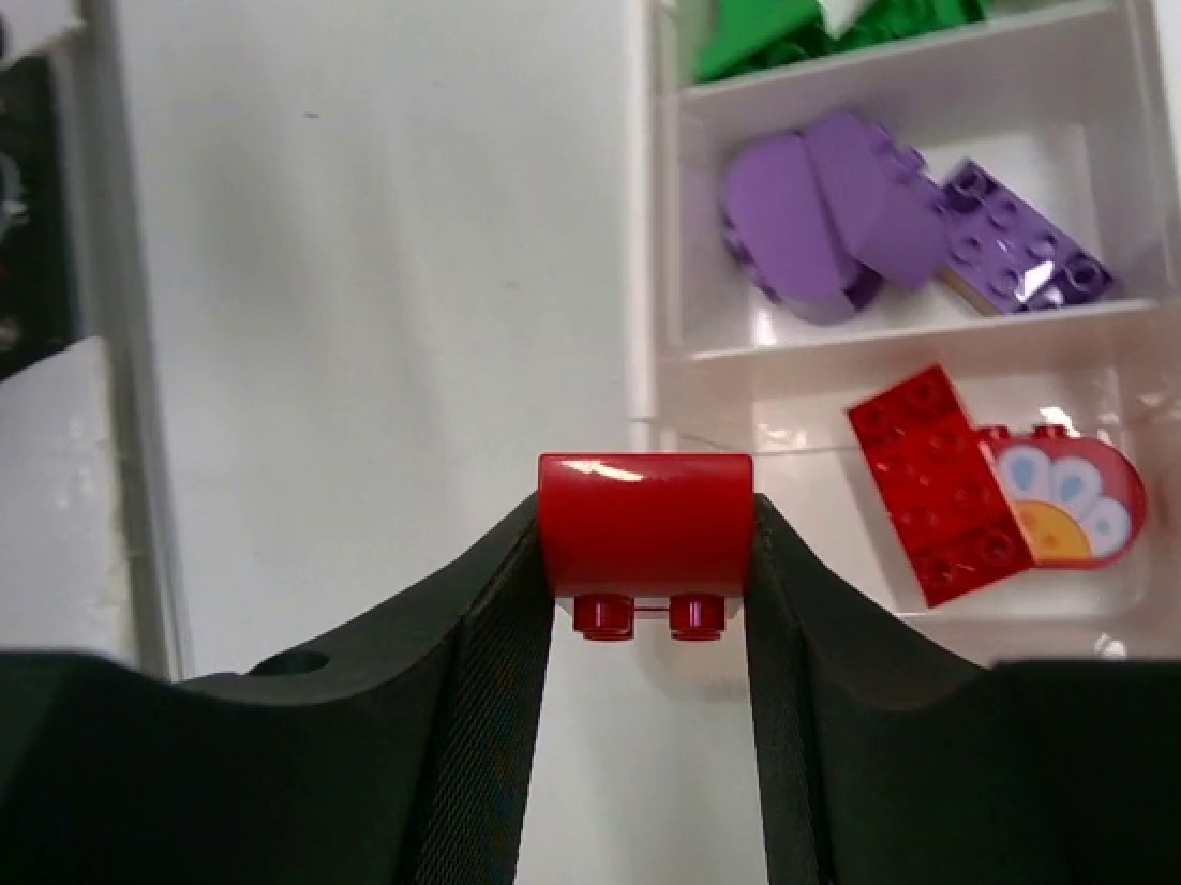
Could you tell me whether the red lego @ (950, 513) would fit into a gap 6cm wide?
yes
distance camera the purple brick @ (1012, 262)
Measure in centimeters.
26.6
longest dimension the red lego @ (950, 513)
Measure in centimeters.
6.0
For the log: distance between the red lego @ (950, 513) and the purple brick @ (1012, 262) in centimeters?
8.9
